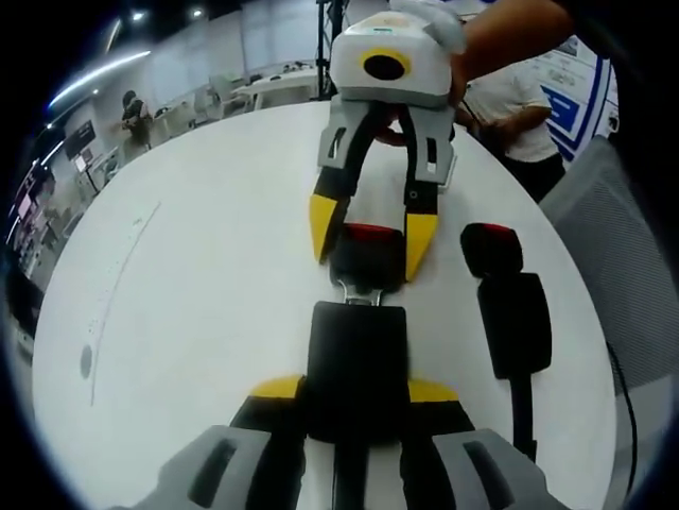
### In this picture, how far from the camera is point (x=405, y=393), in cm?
8.8 centimetres

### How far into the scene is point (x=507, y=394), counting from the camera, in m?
0.108 metres

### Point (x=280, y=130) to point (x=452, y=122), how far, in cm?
35.1 centimetres

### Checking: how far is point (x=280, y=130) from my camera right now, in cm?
35.6 centimetres

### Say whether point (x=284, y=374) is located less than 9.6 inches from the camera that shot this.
yes

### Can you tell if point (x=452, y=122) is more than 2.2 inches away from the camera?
yes

